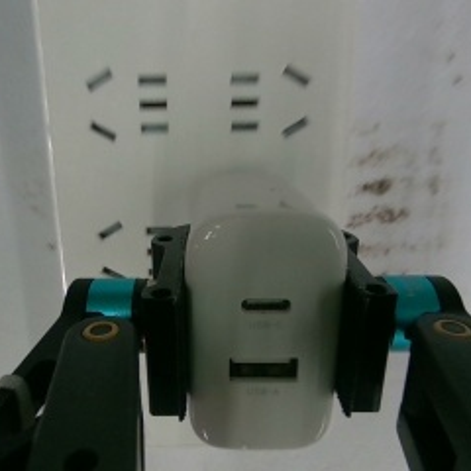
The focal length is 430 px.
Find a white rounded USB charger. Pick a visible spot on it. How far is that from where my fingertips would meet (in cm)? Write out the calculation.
Where the fingertips would meet: at (239, 259), depth ≈ 11.2 cm
White rounded USB charger: at (260, 324), depth ≈ 8.3 cm
Forward = object depth - fingertip depth = 8.3 - 11.2 = -2.9 cm
Right of the fingertips ≈ 0.2 cm
Down from the fingertips ≈ 1.1 cm
Distance = √(forward² + right² + down²) = √((-2.9)² + 0.2² + 1.1²) = 3.1 cm
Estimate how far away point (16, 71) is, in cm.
14.0
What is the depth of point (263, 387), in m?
0.087
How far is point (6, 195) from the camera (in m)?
0.150
